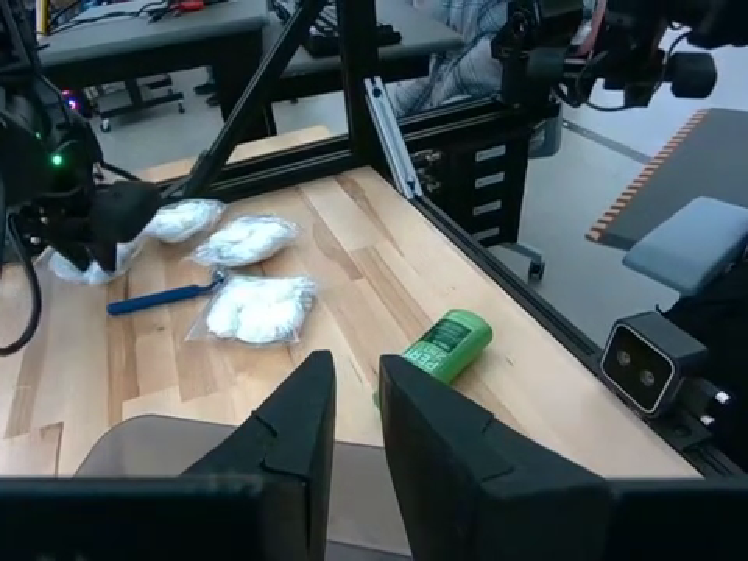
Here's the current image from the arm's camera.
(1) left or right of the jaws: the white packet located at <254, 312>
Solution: The white packet located at <254, 312> lies to the gripper's left.
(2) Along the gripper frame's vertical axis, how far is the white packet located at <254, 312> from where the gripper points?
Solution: In the gripper frame, the vertical correction needed to align with the white packet located at <254, 312> is 0.106 metres down.
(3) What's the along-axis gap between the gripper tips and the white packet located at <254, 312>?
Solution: Along the gripper's pointing direction, the white packet located at <254, 312> lies ahead of the fingertips by 0.282 metres.
